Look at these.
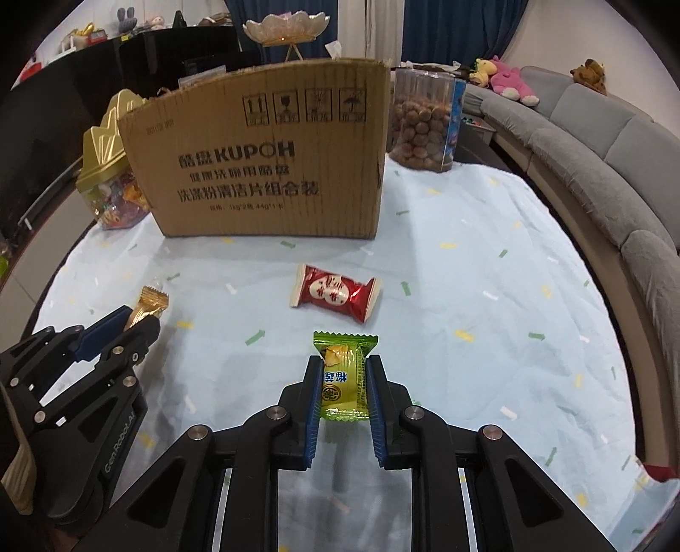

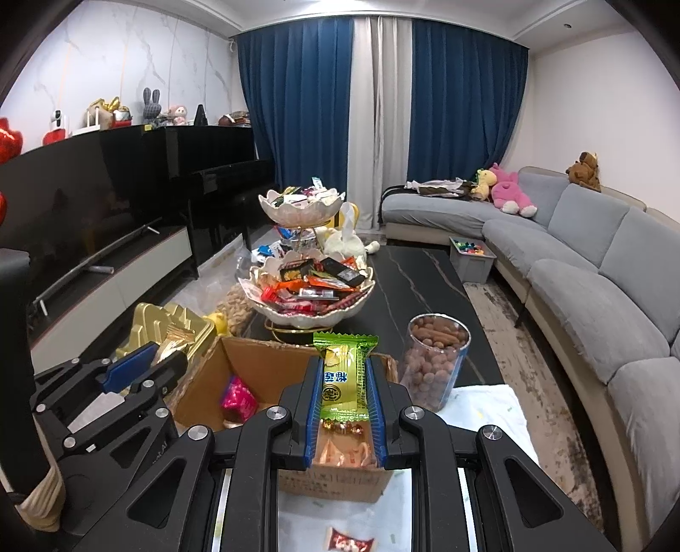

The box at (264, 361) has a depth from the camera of thirteen inches.
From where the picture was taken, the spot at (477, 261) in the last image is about fifty-nine inches away.
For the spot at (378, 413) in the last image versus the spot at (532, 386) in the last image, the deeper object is the spot at (532, 386) in the last image.
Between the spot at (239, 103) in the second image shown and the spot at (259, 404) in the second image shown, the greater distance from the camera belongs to the spot at (239, 103) in the second image shown.
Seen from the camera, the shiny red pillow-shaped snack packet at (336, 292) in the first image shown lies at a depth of seven inches.
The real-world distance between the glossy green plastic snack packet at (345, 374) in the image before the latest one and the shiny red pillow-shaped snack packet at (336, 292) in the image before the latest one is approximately three inches.
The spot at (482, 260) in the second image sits fifty-nine inches from the camera.
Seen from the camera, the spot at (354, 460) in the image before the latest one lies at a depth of five inches.
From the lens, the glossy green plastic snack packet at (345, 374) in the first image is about four inches away.
